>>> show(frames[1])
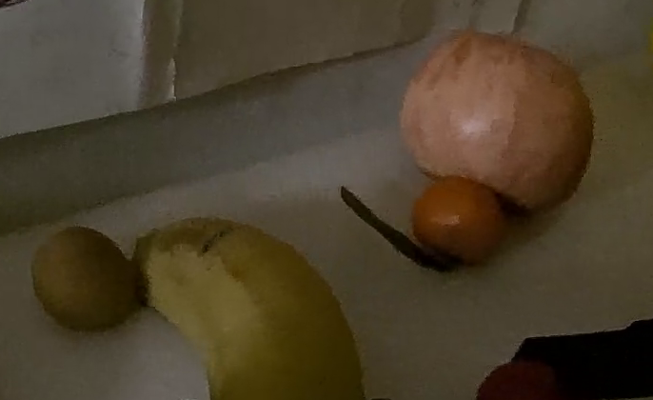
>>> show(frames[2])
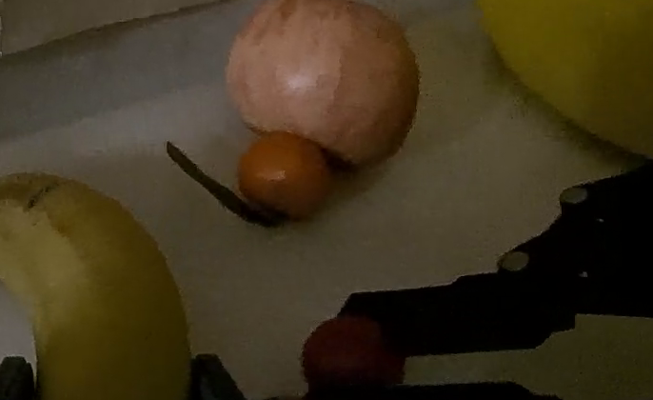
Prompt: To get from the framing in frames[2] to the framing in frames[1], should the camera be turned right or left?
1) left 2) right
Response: 1)

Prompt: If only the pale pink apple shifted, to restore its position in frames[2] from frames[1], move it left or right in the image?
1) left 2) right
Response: 1)

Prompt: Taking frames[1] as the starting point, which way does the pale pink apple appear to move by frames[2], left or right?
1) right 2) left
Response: 2)

